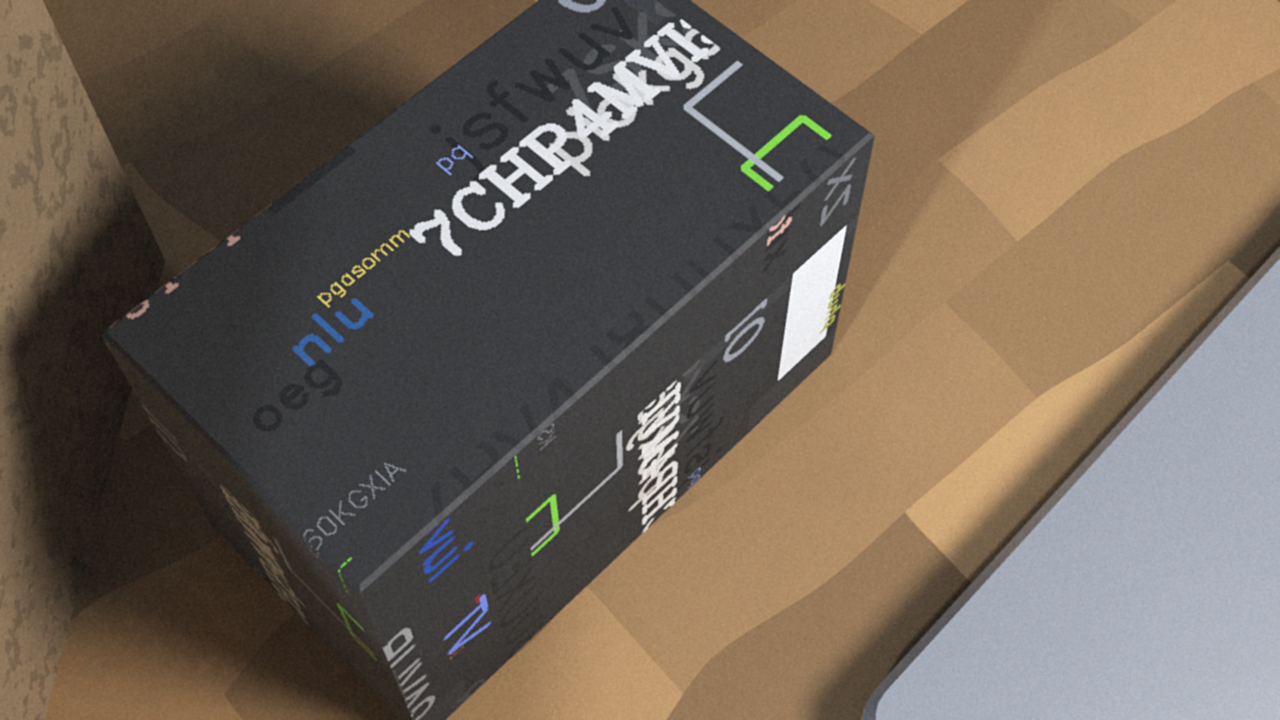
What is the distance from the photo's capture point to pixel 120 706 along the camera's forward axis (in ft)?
1.051

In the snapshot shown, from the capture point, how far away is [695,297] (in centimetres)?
27.4

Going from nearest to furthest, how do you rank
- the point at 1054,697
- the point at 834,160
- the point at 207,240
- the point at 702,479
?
the point at 834,160, the point at 1054,697, the point at 702,479, the point at 207,240

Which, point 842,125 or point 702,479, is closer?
point 842,125

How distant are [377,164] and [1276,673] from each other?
0.631ft

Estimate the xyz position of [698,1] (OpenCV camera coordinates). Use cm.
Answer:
(1.5, -8.9, 40.8)

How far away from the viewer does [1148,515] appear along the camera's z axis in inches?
12.85

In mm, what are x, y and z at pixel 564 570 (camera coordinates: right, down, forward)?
(-14, 40, 314)

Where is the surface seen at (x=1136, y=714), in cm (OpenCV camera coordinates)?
(9.3, 6.6, 30.6)

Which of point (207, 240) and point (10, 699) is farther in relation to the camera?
point (207, 240)

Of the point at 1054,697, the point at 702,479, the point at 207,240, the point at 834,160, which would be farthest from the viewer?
the point at 207,240

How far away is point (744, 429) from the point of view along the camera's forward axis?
34.4 cm

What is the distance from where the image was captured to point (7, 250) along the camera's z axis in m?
0.288

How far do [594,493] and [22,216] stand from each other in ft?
0.374

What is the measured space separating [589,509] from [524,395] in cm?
4.6

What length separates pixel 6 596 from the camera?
11.72 inches

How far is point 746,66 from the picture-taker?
296mm

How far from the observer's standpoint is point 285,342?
0.879 ft

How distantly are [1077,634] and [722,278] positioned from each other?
0.339 ft

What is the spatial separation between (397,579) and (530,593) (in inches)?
2.22

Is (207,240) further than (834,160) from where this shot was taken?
Yes

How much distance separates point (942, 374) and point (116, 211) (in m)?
0.178

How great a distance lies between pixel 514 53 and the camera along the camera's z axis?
29.7 cm
